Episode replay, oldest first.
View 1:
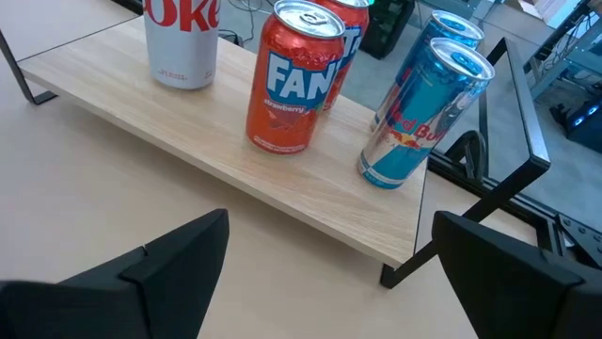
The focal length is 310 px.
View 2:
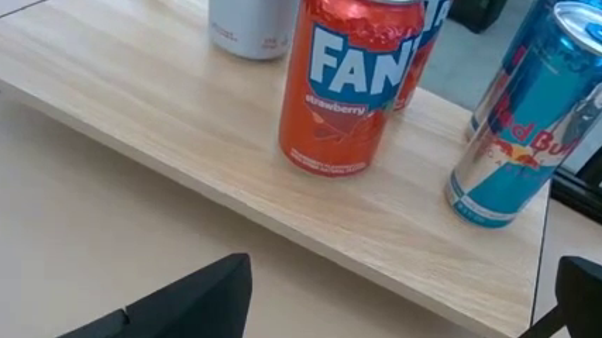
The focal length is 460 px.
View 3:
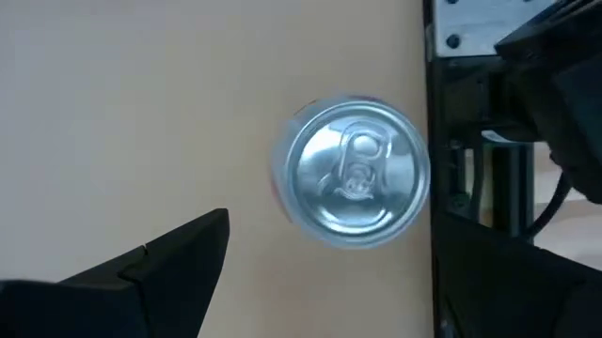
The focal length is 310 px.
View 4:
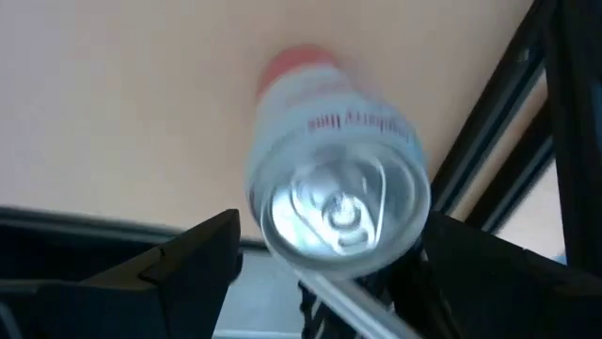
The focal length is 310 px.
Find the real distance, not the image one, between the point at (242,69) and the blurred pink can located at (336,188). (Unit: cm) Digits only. 8.6
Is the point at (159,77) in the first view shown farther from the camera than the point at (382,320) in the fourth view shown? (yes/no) Yes
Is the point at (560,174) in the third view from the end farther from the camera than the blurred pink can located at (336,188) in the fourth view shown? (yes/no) Yes
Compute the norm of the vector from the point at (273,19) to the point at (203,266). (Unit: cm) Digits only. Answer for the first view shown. 18.6
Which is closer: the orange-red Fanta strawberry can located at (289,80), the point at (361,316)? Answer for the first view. orange-red Fanta strawberry can located at (289,80)
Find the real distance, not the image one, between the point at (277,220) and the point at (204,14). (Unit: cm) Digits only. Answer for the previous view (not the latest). 16.1
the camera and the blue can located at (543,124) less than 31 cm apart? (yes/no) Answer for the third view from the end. Yes
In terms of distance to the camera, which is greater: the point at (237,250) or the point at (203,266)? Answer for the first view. point at (237,250)
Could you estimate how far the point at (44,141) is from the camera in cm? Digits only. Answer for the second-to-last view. 22.0
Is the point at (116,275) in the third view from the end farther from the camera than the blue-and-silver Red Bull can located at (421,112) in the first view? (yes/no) Yes
